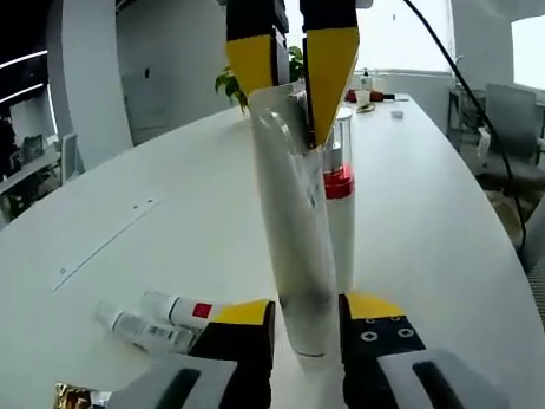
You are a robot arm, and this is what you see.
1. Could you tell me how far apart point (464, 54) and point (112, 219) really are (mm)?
2600 mm
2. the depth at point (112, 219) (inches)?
16.3 in
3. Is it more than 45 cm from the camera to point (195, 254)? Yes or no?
no
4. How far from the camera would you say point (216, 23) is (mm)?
2226 mm
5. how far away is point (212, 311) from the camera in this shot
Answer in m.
0.191 m
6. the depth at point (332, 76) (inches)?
3.2 in
